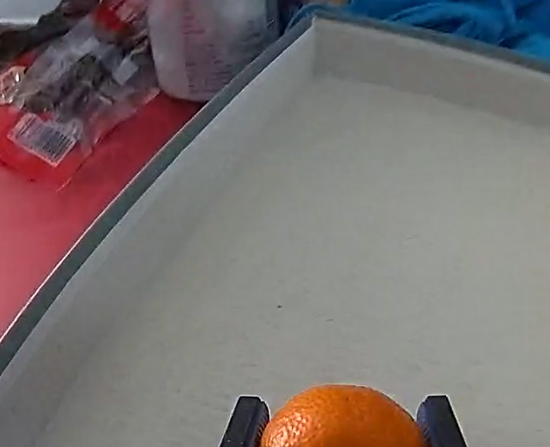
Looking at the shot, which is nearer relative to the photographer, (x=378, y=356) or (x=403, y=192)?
(x=378, y=356)

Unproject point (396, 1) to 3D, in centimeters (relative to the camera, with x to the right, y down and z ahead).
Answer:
(6.1, -11.9, 25.6)

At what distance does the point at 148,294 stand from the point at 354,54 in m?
0.16

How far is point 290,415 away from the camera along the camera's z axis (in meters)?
0.10

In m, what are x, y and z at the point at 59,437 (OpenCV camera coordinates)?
(-0.063, 0.058, 0.132)

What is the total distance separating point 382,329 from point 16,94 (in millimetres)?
210

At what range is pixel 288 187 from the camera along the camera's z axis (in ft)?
0.66

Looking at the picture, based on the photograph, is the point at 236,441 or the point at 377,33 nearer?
the point at 236,441

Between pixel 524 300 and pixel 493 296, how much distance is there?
0.43 inches

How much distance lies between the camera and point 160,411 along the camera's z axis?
0.14 meters

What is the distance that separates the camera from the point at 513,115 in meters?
0.23

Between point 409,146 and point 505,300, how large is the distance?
86 millimetres

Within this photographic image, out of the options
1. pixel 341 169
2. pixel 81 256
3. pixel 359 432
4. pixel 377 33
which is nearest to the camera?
pixel 359 432

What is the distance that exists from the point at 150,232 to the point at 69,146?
93mm

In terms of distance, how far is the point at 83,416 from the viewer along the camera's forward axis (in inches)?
5.39

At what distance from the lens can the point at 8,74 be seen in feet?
0.85

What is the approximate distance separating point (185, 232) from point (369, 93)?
12.0cm

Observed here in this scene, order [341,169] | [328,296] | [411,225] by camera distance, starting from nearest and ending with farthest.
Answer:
[328,296], [411,225], [341,169]

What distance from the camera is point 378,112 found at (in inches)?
9.36

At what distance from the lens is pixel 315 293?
0.16m

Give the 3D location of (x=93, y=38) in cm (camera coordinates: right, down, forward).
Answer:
(-10.1, -10.2, 26.4)

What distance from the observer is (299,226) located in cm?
18.7

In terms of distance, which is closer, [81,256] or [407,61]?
[81,256]
